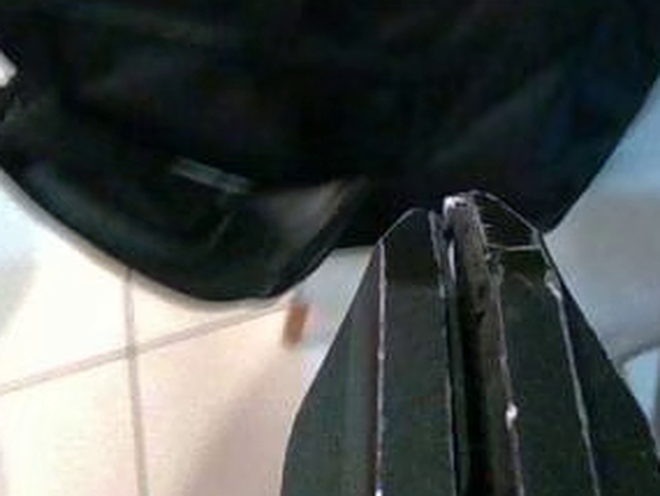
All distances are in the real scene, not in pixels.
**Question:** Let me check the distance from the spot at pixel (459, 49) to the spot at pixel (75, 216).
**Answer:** Straight line: 29.6 cm.

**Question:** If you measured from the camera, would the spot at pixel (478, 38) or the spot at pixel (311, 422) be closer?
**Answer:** The spot at pixel (311, 422).

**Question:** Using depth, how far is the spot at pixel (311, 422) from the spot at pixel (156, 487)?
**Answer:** I get 95.8 cm.

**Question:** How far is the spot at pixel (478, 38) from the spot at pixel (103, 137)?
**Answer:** 28.4 cm

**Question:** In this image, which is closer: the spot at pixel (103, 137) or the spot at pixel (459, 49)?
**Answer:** The spot at pixel (459, 49) is in front.

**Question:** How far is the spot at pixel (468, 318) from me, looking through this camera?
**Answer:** It's about 8.2 cm away.

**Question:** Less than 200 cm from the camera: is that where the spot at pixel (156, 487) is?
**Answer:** Yes

